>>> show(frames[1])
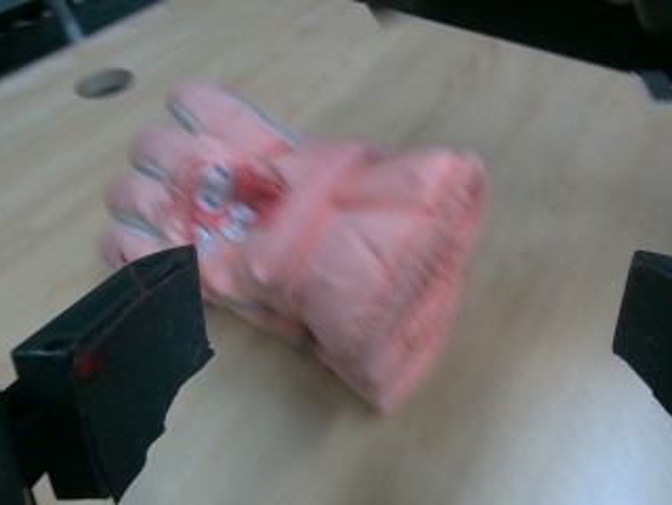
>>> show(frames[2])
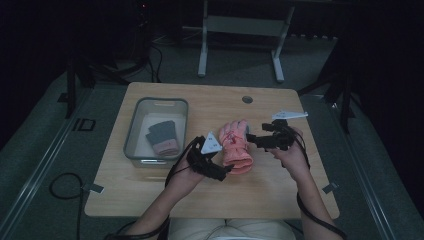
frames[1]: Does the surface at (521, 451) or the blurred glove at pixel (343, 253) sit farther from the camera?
The surface at (521, 451)
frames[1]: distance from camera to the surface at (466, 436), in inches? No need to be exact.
About 8 in
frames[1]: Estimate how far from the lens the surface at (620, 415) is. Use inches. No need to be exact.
About 8 in
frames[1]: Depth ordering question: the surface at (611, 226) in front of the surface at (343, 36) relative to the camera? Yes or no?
Yes
